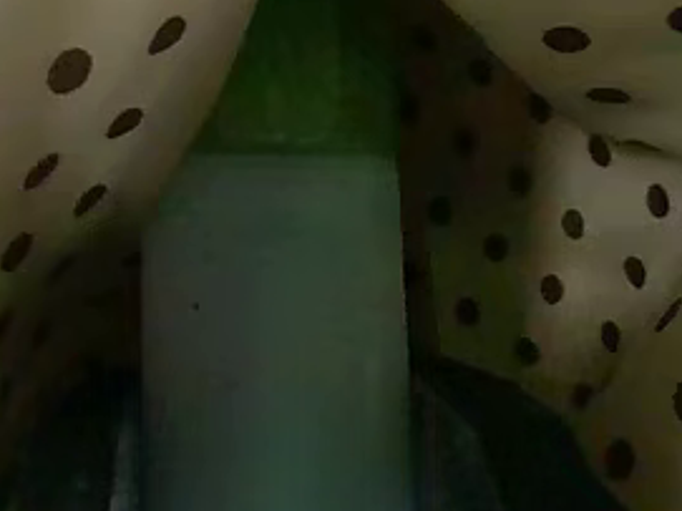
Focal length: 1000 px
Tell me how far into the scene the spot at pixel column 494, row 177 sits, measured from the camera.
Around 100mm.
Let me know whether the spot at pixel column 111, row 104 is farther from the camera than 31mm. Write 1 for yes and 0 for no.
1
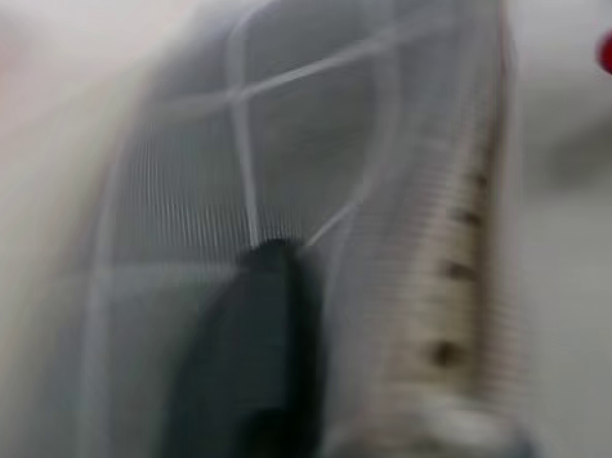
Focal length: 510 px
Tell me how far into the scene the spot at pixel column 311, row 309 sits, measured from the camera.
Around 69mm.
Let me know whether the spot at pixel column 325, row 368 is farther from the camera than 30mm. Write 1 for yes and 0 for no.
1
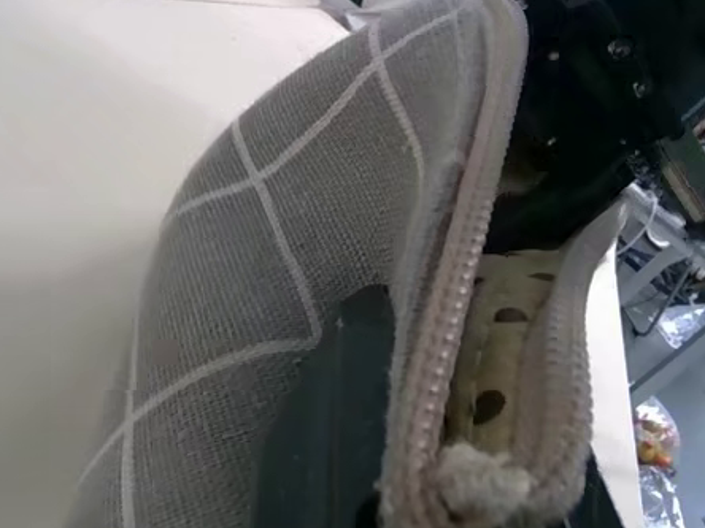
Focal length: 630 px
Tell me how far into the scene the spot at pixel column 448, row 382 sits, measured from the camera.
Around 64mm.
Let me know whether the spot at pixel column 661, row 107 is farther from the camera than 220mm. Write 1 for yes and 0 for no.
0
